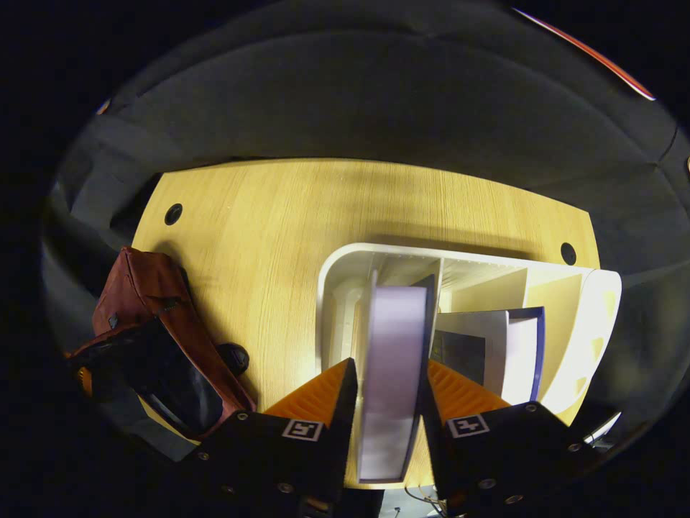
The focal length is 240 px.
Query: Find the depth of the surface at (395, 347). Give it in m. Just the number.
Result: 0.109
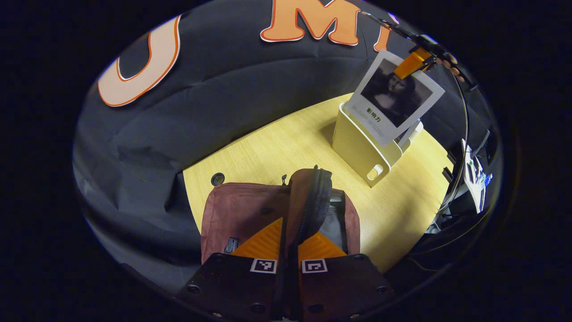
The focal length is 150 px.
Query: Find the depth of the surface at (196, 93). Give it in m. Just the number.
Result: 0.263
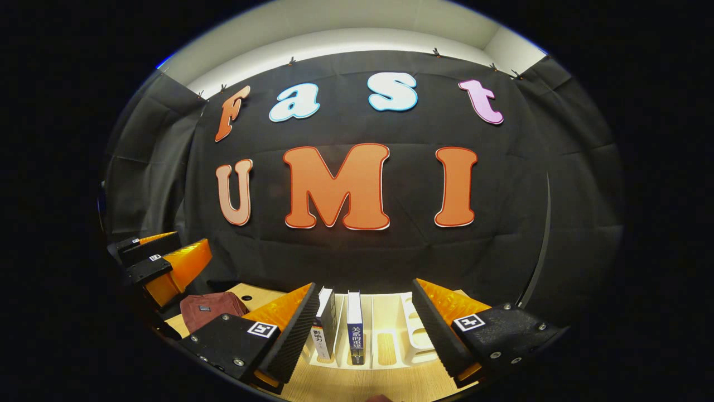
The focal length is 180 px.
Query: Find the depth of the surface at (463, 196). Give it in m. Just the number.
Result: 0.522
